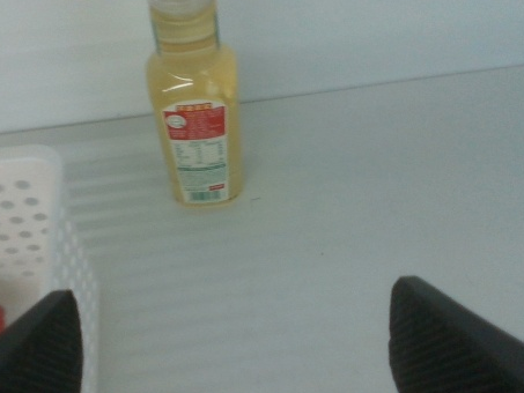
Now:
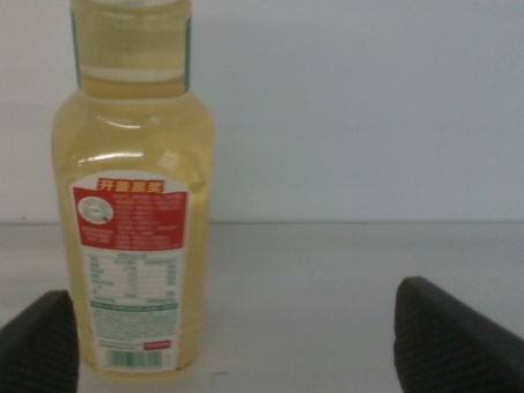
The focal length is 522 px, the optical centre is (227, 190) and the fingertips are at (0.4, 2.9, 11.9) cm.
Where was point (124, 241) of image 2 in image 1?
[193, 135]
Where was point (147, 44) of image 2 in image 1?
[193, 26]
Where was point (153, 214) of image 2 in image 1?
[207, 120]
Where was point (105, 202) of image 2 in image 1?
[181, 117]
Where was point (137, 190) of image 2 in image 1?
[197, 109]
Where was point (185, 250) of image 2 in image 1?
[227, 135]
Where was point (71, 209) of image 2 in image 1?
[162, 122]
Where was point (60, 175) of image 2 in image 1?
[155, 105]
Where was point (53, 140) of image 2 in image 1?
[148, 83]
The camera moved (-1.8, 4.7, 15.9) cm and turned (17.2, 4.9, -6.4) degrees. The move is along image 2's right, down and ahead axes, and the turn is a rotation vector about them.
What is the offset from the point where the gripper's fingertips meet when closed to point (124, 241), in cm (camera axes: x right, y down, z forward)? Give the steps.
Same point in image 1: (193, 135)
Lens distortion: small
Without the rotation = (193, 135) rotated by (-17.2, -4.9, 6.4) degrees = (144, 287)
Disparity in y = 287 − 241 = 46 px
Pixels from centre = 287 − 190 = 97 px
Depth = (focal length × move down − pixels from centre × move ahead) / disparity = (522 × 4.7 − 97 × 15.9) / 46 = (2453.4 − 1542.3) / 46 = 911.1 / 46 = 19.8 cm
Right of the camera = (x − centre x) × depth / focal length = (124 − 227) × 19.8 / 522 = -3.9 cm
Down from the camera = (y − centre y) × depth / focal length = (241 − 190) × 19.8 / 522 = 1.9 cm
From the fingertips = (right, down, depth) − fingertips = (-3.9, 1.9, 19.8) − (0.4, 2.9, 11.9) = (-4.3, -1.0, 7.9) cm
Between the fingers? no
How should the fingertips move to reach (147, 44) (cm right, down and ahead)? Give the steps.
Same point in image 1: (193, 26)
Lens distortion: small
Without the rotation = (193, 26) rotated by (-17.2, -4.9, 6.4) degrees = (160, 182)
Disparity in y = 182 − 44 = 138 px
Pixels from centre = 182 − 190 = -8 px
Depth = (focal length × move down − pixels from centre × move ahead) / disparity = (522 × 4.7 − (-8) × 15.9) / 138 = (2453.4 − (-127.2)) / 138 = 2580.6 / 138 = 18.7 cm
Right of the camera = (x − centre x) × depth / focal length = (147 − 227) × 18.7 / 522 = -2.9 cm
Down from the camera = (y − centre y) × depth / focal length = (44 − 190) × 18.7 / 522 = -5.2 cm
From the fingertips = (right, down, depth) − fingertips = (-2.9, -5.2, 18.7) − (0.4, 2.9, 11.9) = (-3.3, -8.1, 6.8) cm
Between the fingers? no
